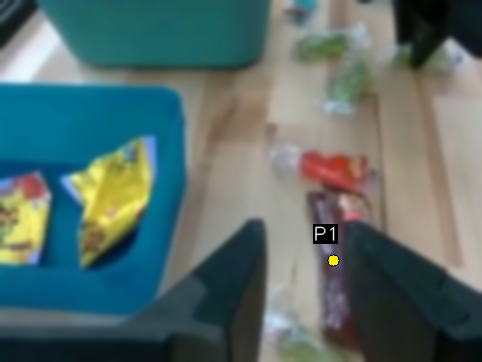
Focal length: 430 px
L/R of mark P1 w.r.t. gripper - Right.
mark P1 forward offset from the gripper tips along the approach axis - 11.2 cm.
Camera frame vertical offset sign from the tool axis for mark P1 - Down.
